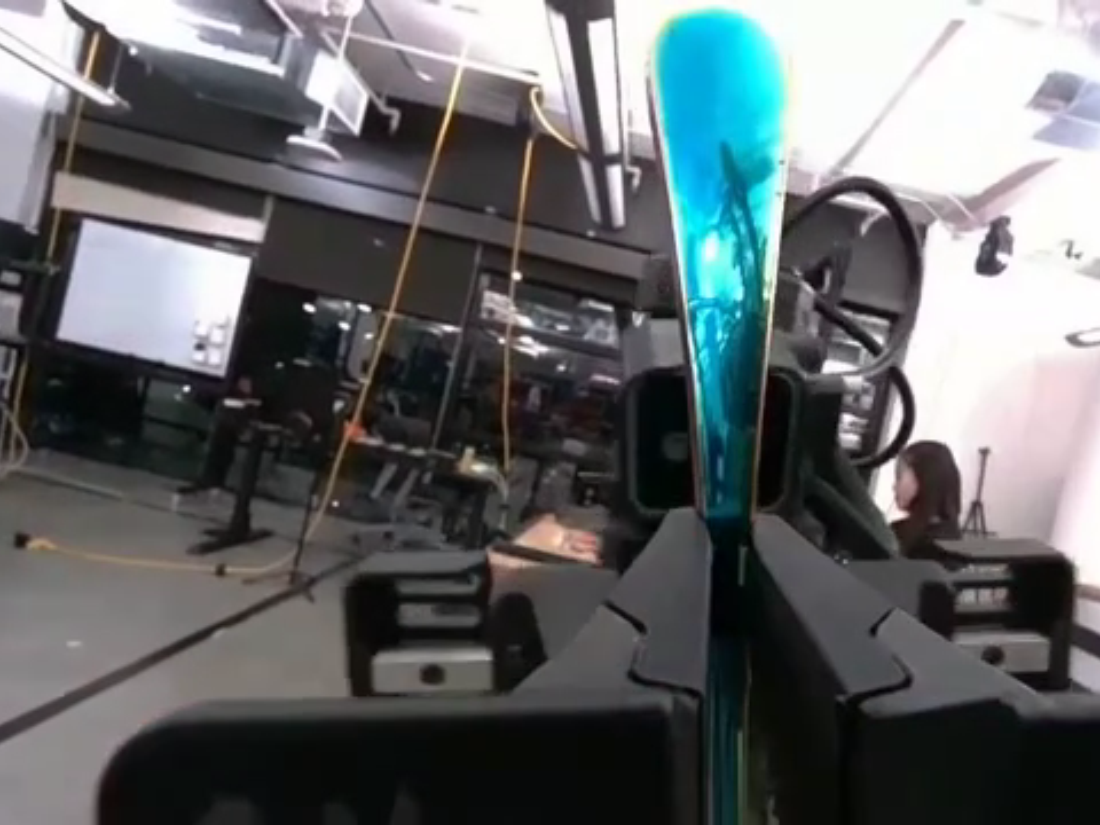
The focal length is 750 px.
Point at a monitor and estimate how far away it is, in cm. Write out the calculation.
Position in the image: (154, 294)
Edge pixels: (70, 279), (238, 317)
Apparent span = √((238 − 70)² + (317 − 279)²) = 172 px
True span ≈ 109.3 cm
Distance = focal length × true span ÷ apparent span = 750 × 109.3 ÷ 172 = 476.6 cm
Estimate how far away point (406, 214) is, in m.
4.890
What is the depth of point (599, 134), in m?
3.476
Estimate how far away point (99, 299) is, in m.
4.771
